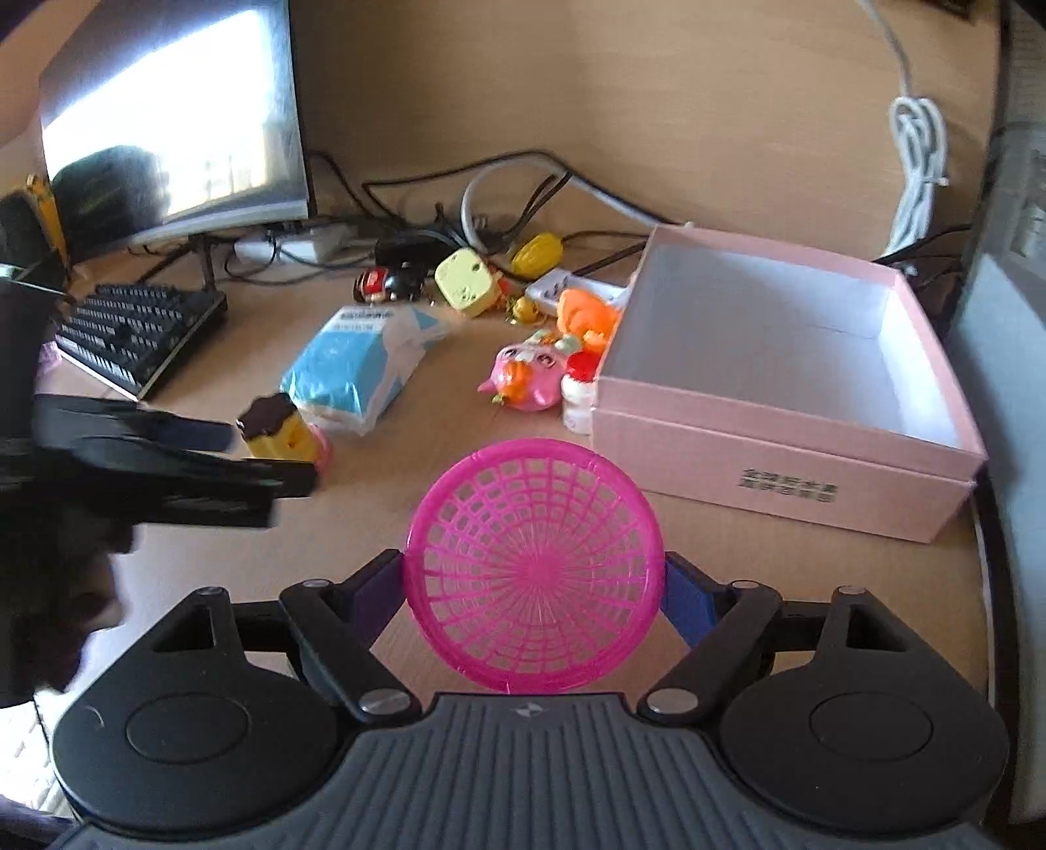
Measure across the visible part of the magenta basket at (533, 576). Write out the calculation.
Real size: about 6.9 cm
Opposite edges: (403, 566), (664, 566)
Apparent size = 664 - 403 = 261 px
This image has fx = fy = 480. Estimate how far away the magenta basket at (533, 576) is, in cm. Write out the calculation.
Depth = focal length * real size / apparent size = 480 * 6.9 / 261 = 12.7 cm
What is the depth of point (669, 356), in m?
0.322
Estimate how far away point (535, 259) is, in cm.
40.3
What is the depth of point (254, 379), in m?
0.359
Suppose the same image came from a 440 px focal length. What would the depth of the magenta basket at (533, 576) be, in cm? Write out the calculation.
Depth = focal length * real size / apparent size = 440 * 6.9 / 261 = 11.6 cm
